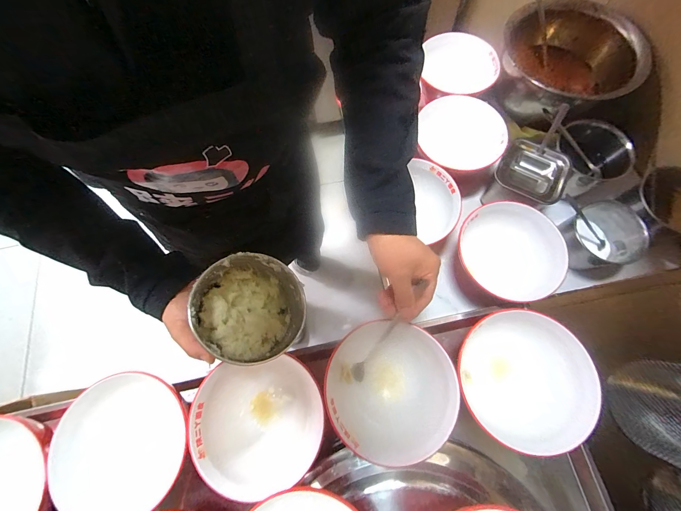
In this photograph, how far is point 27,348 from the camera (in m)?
1.210

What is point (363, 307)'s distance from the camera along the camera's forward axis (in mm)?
1185

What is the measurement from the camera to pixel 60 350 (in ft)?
4.350

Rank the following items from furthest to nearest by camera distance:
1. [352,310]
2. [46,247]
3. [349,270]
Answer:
[349,270] → [352,310] → [46,247]

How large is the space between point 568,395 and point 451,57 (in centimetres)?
69.8

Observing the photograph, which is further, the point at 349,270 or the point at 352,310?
the point at 349,270

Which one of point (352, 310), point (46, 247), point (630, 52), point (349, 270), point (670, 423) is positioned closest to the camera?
point (46, 247)

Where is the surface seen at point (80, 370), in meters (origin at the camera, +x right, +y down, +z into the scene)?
(-1.230, 0.546, 1.371)

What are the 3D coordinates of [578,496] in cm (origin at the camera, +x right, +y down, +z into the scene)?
(32.5, 32.8, 39.5)

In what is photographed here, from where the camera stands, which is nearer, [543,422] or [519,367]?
[543,422]

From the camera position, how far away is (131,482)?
0.409m

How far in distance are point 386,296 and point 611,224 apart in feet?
1.599

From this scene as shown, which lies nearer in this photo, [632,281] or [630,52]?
[630,52]

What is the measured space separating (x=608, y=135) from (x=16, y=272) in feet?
7.112

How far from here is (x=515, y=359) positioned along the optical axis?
1.398ft

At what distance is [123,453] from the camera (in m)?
0.415

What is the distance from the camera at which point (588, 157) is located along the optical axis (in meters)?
0.581

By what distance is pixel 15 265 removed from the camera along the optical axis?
1340 millimetres

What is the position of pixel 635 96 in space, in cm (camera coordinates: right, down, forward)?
(60.6, -32.6, 59.7)

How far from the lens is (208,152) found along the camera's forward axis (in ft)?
0.919

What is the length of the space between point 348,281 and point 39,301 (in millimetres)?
1405

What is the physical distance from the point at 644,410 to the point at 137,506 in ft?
2.311

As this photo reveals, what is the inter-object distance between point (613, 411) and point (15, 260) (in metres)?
2.127
